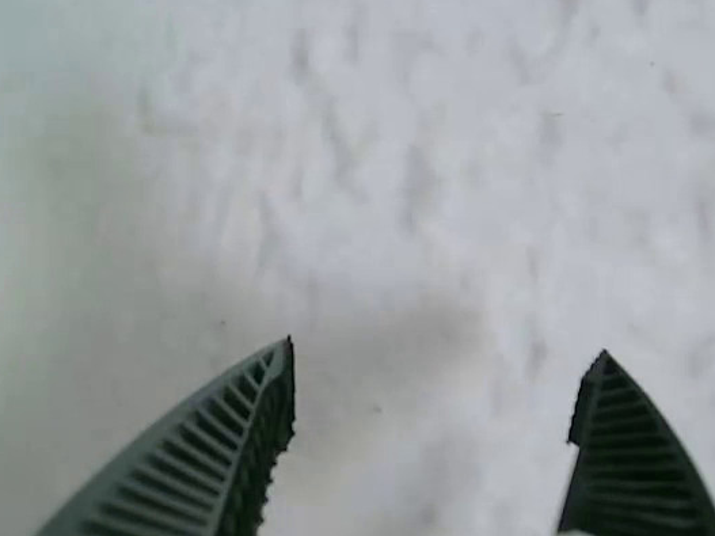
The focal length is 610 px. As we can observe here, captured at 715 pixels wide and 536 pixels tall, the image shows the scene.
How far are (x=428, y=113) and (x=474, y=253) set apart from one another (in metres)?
0.04

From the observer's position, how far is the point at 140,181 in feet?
0.59

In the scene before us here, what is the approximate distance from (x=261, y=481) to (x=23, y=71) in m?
0.16

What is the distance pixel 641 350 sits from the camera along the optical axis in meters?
0.15

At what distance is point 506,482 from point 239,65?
0.444ft

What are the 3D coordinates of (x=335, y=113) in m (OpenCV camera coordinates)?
(-0.006, -0.044, 0.172)

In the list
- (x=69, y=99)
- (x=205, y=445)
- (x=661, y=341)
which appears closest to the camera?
(x=205, y=445)

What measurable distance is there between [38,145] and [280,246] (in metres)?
0.09

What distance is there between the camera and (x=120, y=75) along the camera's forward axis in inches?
7.32

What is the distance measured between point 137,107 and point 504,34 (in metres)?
0.11

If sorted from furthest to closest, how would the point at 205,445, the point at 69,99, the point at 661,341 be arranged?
the point at 69,99, the point at 661,341, the point at 205,445

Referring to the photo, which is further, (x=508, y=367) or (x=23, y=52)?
(x=23, y=52)

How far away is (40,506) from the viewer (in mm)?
170

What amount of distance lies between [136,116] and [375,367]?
0.10m

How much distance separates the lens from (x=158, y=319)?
172 millimetres

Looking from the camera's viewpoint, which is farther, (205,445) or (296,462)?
(296,462)

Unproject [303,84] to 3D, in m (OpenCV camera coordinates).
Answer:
(-0.016, -0.053, 0.175)

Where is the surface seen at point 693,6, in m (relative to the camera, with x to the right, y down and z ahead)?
(0.087, -0.068, 0.161)

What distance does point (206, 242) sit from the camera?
0.17 meters

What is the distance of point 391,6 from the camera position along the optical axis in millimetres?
175

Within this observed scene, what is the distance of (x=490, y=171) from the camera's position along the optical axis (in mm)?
163

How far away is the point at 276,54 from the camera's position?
0.585 feet

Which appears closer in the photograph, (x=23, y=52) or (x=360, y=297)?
(x=360, y=297)
